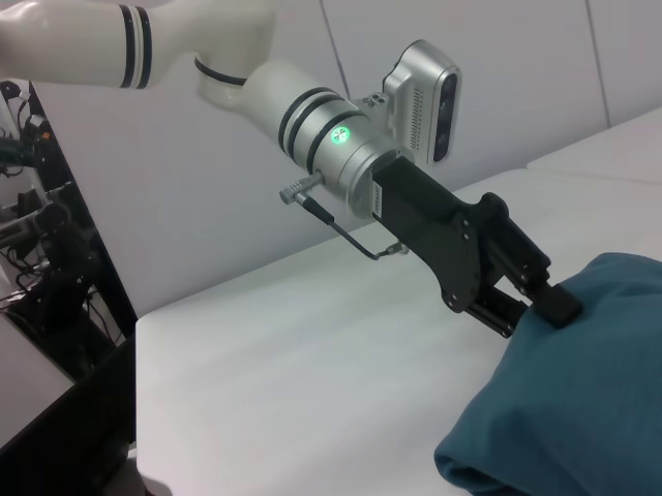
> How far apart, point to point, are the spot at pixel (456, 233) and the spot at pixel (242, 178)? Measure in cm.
58.2 cm
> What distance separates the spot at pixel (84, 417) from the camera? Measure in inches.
29.3 in
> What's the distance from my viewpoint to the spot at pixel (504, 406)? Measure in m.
0.291 m
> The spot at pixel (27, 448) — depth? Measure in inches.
26.1 in
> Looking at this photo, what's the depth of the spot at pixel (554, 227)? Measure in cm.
66.7 cm
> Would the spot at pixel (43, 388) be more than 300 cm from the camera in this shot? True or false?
false
